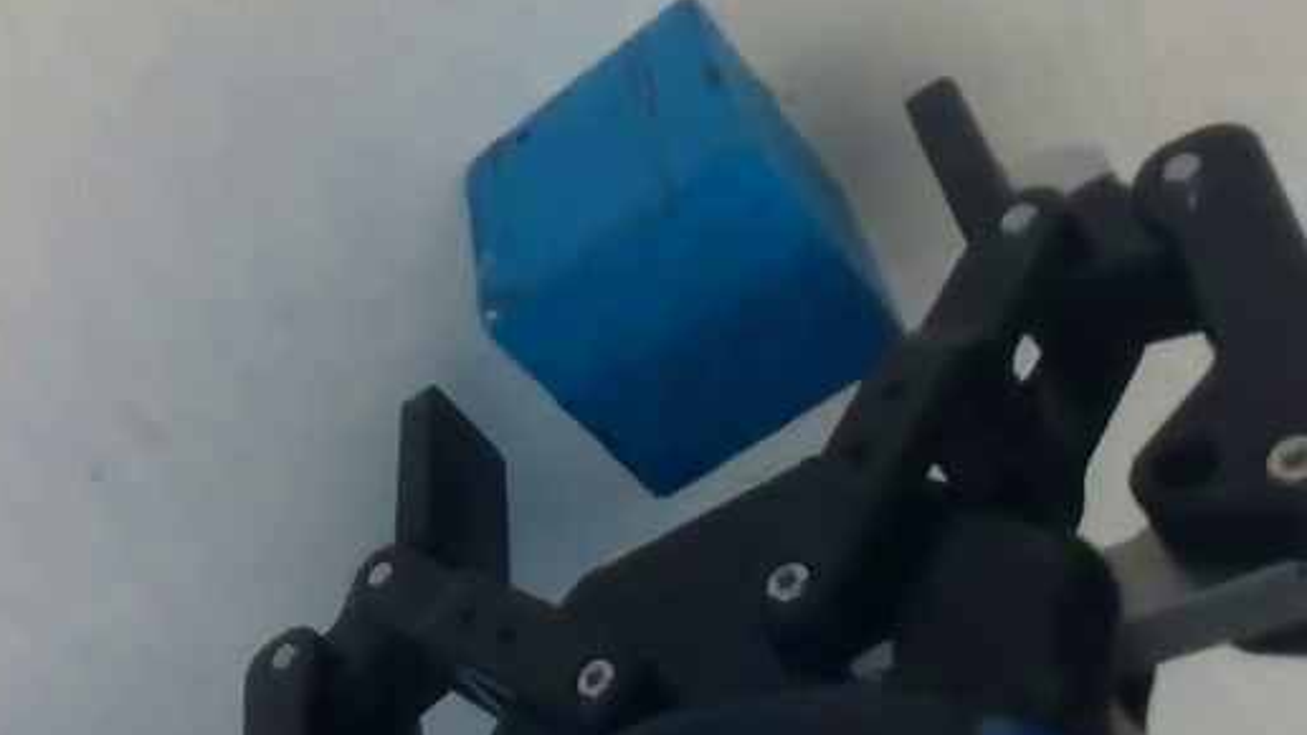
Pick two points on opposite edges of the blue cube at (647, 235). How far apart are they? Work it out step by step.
Real size ≈ 6.7 cm
Endpoints: (545, 104), (789, 419)
Apparent size = sqrt((789 - 545)^2 + (419 - 104)^2) = 398 px
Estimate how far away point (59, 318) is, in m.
0.285
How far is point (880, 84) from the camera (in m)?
0.268
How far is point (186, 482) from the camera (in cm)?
31.3
